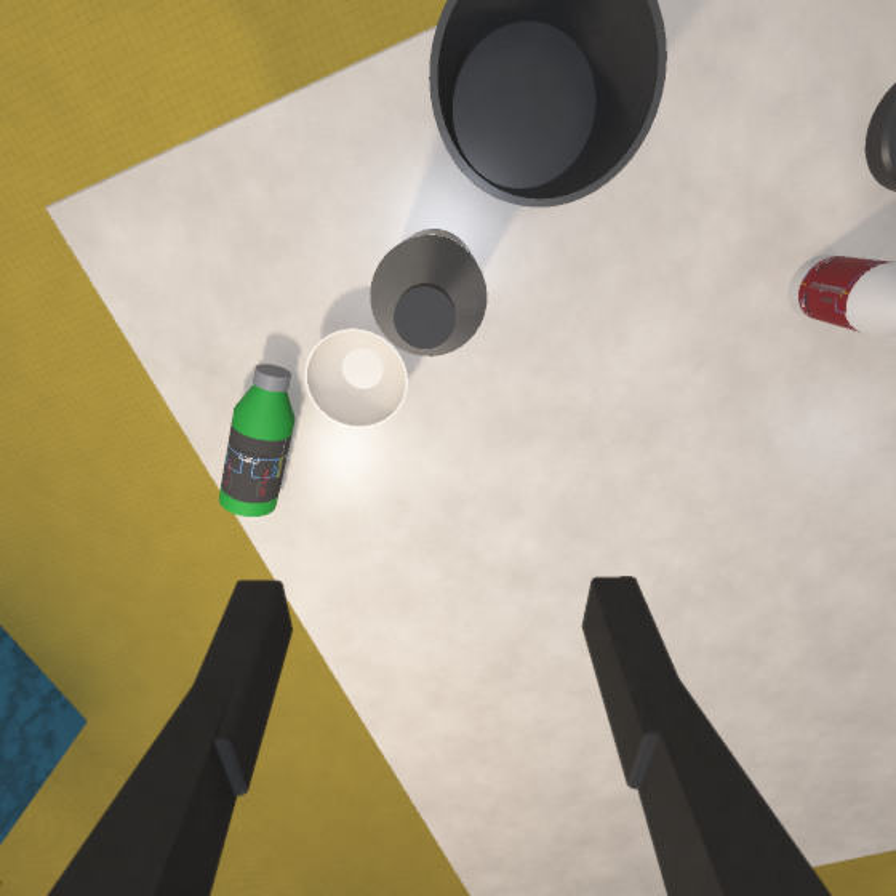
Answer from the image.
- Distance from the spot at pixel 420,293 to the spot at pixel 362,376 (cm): 24.0
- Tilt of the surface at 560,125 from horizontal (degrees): 0
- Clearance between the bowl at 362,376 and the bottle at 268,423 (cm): 1.8
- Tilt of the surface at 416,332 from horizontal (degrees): 0
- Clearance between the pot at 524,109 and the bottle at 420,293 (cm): 3.4
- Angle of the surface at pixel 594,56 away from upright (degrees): 9
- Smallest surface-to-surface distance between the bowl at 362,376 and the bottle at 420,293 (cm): 2.7
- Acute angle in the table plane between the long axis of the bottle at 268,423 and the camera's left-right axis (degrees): 72
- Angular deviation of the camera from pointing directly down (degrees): 24
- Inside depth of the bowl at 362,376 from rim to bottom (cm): 3.7
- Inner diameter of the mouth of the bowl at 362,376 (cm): 8.3
